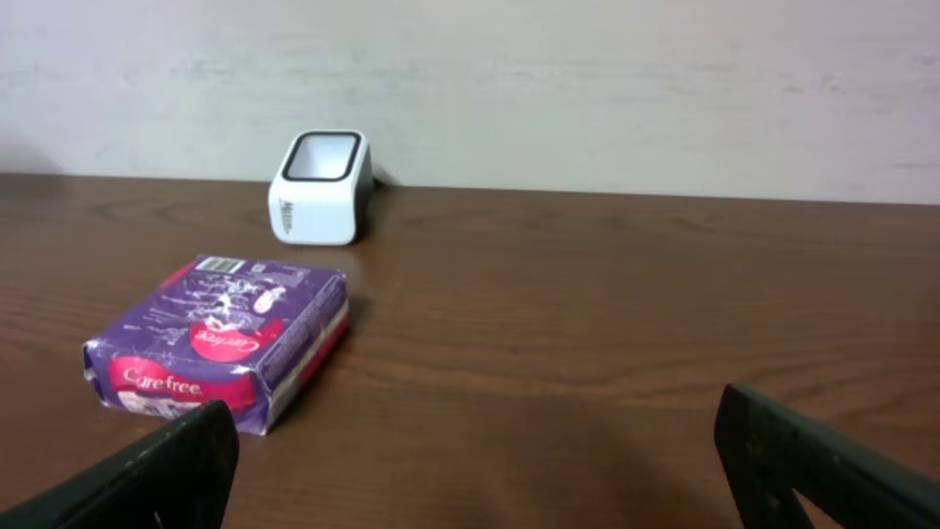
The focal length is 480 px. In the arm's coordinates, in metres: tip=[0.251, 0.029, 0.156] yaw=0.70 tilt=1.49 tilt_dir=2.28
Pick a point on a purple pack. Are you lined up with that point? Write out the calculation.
Purple pack: at (226, 338)
Where the gripper would land if lowered vertically: below the picture
Error right in the picture ≈ -0.144 m
Error up in the picture ≈ 0.155 m
Picture right, in the arm's axes = (cos(yaw), sin(yaw)) = (cos(0.70), sin(0.70)) = (0.765, 0.644)
Picture up, in the arm's axes = (-sin(yaw), cos(yaw)) = (-0.644, 0.765)
Move = error right × picture right + error up × picture up = -0.144 × (0.765, 0.644) + 0.155 × (-0.644, 0.765) = (-0.210, 0.026) m
Target = tip + move = (0.251, 0.029) + (-0.210, 0.026) = (0.041, 0.055) m
Distance to move = √((-0.210)² + 0.026²) = 0.212 m
Lined up (within 0.02 m)? 0.212 ≥ 0.02, so no
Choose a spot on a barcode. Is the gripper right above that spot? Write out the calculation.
Barcode: at (223, 265)
Where the gripper would land if lowered vertically: below the picture
Error right in the picture ≈ -0.182 m
Error up in the picture ≈ 0.236 m
Picture right, in the arm's axes = (cos(yaw), sin(yaw)) = (cos(0.70), sin(0.70)) = (0.765, 0.644)
Picture up, in the arm's axes = (-sin(yaw), cos(yaw)) = (-0.644, 0.765)
Move = error right × picture right + error up × picture up = -0.182 × (0.765, 0.644) + 0.236 × (-0.644, 0.765) = (-0.291, 0.063) m
Target = tip + move = (0.251, 0.029) + (-0.291, 0.063) = (-0.040, 0.092) m
Distance to move = √((-0.291)² + 0.063²) = 0.298 m
Lined up (within 0.02 m)? 0.298 ≥ 0.02, so no
